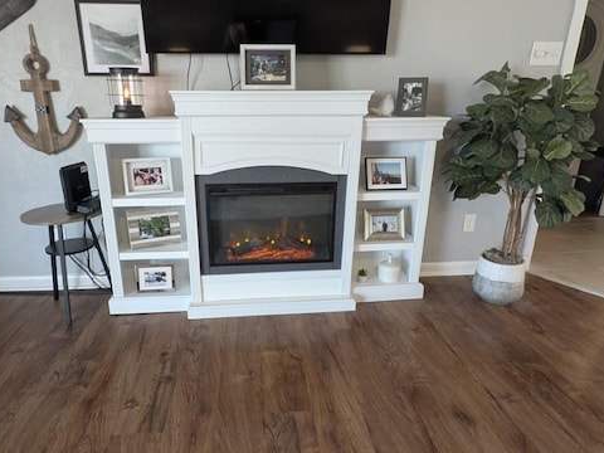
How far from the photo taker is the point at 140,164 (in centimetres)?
217

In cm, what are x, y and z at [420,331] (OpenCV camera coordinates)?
(63, 56, 223)

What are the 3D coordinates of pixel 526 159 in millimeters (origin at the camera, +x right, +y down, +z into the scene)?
(1167, -352, 2236)

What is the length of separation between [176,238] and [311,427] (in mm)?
1287

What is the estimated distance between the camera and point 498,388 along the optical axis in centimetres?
182

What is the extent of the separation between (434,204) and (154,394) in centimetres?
204

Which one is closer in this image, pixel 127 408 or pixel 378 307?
pixel 127 408

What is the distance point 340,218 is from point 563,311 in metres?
1.41

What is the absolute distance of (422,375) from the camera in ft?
6.15

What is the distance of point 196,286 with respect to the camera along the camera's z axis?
88.6 inches

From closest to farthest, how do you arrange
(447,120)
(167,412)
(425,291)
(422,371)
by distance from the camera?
(167,412), (422,371), (447,120), (425,291)

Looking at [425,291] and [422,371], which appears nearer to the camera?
[422,371]

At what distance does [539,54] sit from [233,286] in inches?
89.4

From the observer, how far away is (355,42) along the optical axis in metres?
2.28

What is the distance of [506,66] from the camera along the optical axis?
7.43ft

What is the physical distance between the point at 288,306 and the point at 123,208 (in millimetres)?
1114

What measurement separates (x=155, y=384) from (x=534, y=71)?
9.00 feet

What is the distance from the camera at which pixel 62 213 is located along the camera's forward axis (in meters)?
2.09

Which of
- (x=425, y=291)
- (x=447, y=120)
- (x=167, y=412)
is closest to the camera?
(x=167, y=412)

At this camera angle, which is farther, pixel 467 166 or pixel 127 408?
pixel 467 166

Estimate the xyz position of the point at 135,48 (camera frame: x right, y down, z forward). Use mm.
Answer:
(-902, -961, 2140)

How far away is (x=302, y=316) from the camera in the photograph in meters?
2.32

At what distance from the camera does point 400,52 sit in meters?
2.42
